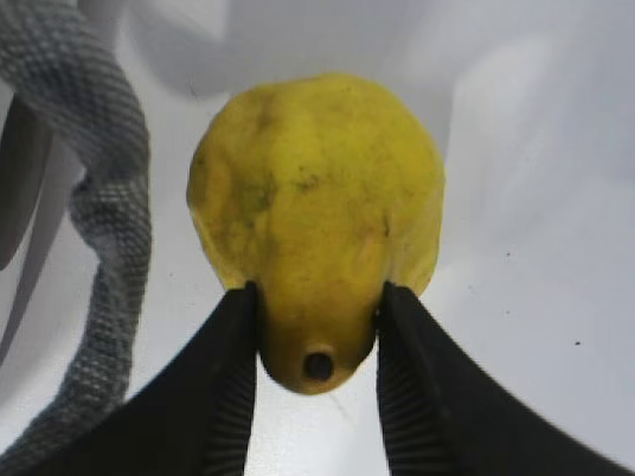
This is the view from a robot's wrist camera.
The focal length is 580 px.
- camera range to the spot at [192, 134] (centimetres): 18
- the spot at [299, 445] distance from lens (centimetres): 21
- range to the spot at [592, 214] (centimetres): 18
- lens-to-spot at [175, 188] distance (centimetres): 19
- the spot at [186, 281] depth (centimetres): 20
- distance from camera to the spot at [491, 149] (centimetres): 18
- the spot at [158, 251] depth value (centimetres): 20
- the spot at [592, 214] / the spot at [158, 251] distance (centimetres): 14
